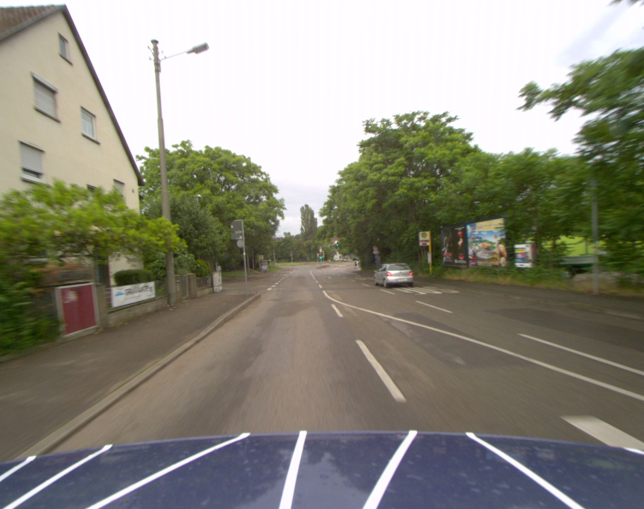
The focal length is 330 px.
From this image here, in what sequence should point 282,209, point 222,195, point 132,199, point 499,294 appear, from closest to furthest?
point 499,294 < point 132,199 < point 222,195 < point 282,209

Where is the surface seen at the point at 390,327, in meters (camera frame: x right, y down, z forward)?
(1.79, 1.95, 8.68)

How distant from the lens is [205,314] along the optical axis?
10578 millimetres

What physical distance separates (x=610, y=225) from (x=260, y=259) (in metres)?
57.6

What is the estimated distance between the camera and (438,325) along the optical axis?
8.83m

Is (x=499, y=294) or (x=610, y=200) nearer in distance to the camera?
(x=610, y=200)

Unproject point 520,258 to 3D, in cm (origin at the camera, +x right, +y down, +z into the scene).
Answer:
(884, 19, 1512)

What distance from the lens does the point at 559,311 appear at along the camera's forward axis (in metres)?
9.93

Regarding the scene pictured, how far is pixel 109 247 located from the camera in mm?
8937

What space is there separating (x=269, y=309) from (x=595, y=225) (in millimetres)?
10885

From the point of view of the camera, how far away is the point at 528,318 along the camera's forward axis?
9540 millimetres

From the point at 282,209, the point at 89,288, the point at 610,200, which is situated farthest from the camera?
the point at 282,209

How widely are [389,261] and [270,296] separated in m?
19.9

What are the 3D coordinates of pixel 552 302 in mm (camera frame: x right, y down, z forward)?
(7600, 1616, 11168)

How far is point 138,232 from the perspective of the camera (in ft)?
36.5

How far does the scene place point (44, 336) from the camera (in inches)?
246

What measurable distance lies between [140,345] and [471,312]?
9.56m

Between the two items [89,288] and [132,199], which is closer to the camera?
[89,288]

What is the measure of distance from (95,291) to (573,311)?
12.9 meters

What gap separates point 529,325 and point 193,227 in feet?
51.2

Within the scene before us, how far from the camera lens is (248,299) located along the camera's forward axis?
14.4 m

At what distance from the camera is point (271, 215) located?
3324 cm

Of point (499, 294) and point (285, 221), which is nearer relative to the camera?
point (499, 294)
